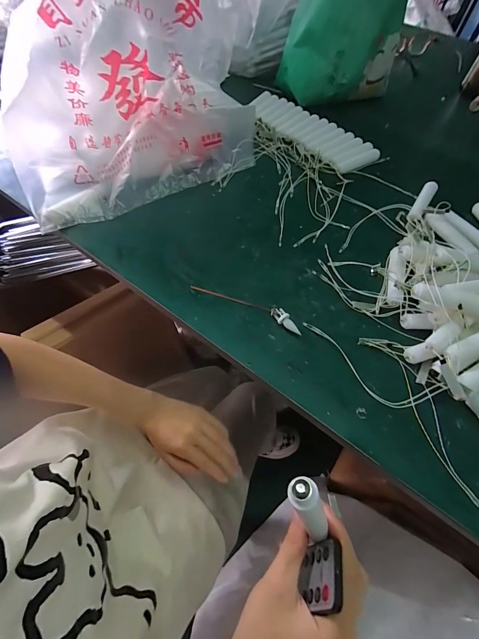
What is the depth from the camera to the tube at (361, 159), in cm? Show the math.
Opposite edges: (338, 171), (380, 152)
Actual span across the line of sight ≈ 7.8 cm
Span in the image = √((380 - 338)² + (171 - 152)²) = 46 px
Focal length ≈ 290 px
Distance from the camera = focal length × actual span / span in the image = 290 × 7.8 / 46 = 49.2 cm
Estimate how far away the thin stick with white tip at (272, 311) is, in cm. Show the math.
Opposite edges: (191, 286), (301, 333)
Actual span across the line of sight ≈ 13.9 cm
Span in the image = √((301 - 191)² + (333 - 286)²) = 120 px
Distance from the camera = focal length × actual span / span in the image = 290 × 13.9 / 120 = 33.6 cm
